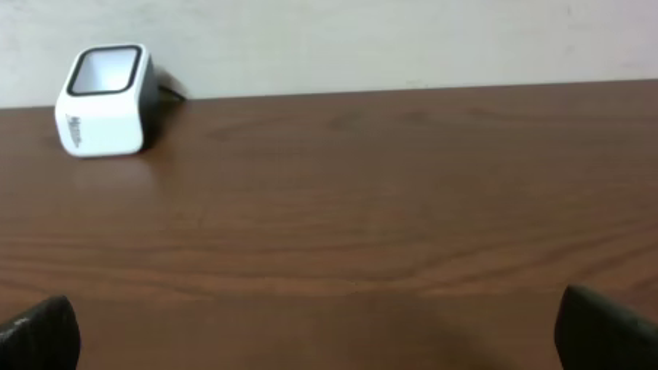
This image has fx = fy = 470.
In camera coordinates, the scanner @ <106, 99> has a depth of 465 mm.
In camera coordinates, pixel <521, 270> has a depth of 334 mm.
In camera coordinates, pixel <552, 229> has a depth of 370 mm.
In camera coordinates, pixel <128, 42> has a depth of 568 mm.
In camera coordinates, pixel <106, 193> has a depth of 435 mm.
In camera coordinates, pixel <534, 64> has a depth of 590 mm.
